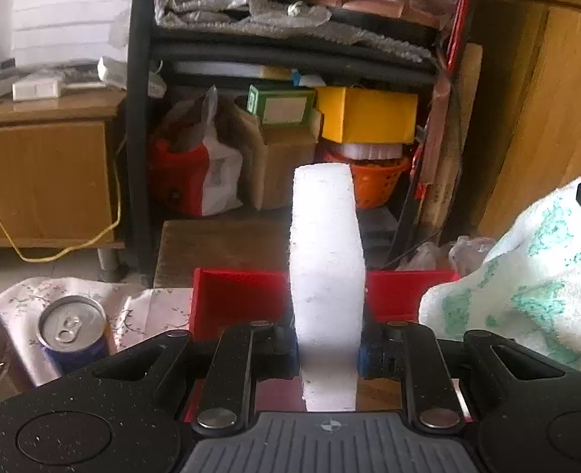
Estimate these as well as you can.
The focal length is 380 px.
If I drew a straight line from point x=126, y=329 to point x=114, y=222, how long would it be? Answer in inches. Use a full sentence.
The Euclidean distance from point x=126, y=329 to point x=114, y=222 measures 14.1 in.

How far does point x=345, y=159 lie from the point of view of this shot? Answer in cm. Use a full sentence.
In this image, the depth of point x=345, y=159 is roughly 82.4 cm.

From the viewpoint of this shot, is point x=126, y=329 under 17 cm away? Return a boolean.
false

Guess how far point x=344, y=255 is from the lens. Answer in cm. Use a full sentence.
The camera is separated from point x=344, y=255 by 9.3 cm.

